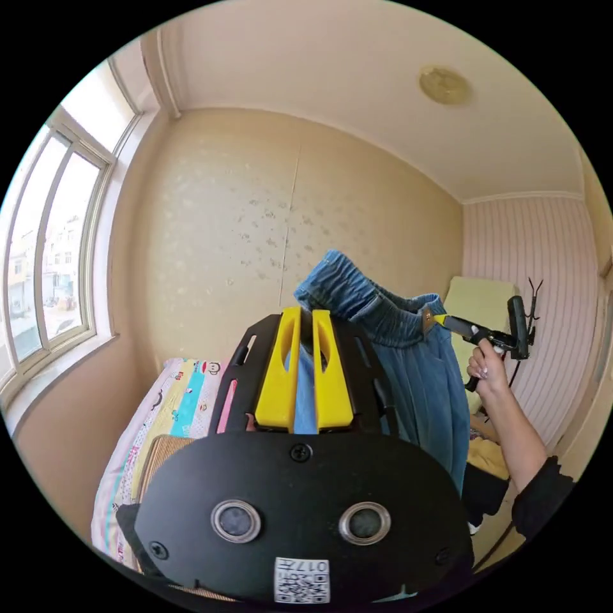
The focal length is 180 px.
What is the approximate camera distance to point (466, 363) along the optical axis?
4.677 ft

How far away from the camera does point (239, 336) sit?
4.396 ft

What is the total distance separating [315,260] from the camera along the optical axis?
1.41 metres
